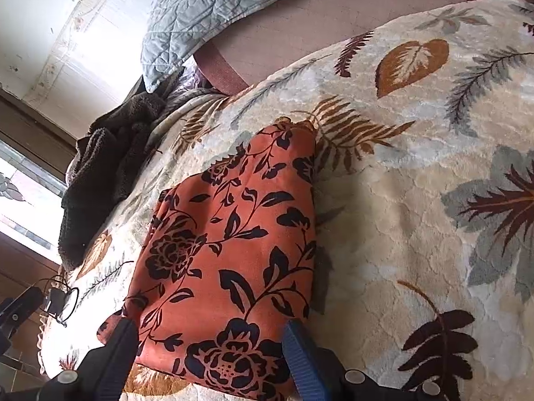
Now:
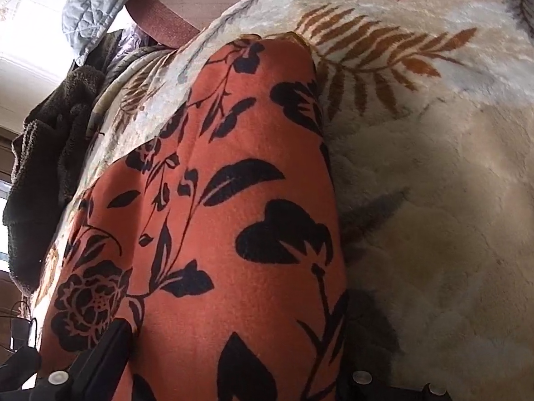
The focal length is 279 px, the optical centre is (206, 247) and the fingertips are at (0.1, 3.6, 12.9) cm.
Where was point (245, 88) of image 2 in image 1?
[281, 157]
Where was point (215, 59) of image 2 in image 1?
[266, 132]
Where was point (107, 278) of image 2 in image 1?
[186, 239]
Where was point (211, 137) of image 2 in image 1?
[263, 176]
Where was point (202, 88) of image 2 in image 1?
[257, 147]
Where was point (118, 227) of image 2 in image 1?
[195, 213]
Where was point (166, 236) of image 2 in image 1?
[235, 218]
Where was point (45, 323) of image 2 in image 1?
[140, 263]
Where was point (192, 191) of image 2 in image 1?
[254, 200]
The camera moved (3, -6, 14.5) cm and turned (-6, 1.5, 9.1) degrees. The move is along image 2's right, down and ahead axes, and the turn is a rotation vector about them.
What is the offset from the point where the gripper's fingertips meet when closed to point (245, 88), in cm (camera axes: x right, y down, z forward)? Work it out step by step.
In image 1: (281, 157)
Lens distortion: too large to triangulate
Estimated depth ≈ 11.1 cm
Right of the camera ≈ 1.8 cm
Down from the camera ≈ -7.2 cm
Offset = (right, down, depth) - fingertips = (1.8, -7.2, 11.1) - (0.1, 3.6, 12.9) = (1.7, -10.8, -1.8) cm
If I closed now, would that point be between the fingertips? no
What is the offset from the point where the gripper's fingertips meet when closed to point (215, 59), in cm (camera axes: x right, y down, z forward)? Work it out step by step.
In image 1: (266, 132)
Lens distortion: too large to triangulate
Estimated depth ≈ 13.6 cm
Right of the camera ≈ 0.5 cm
Down from the camera ≈ -10.9 cm
Offset = (right, down, depth) - fingertips = (0.5, -10.9, 13.6) - (0.1, 3.6, 12.9) = (0.4, -14.5, 0.7) cm
If I closed now, would that point be between the fingertips? no
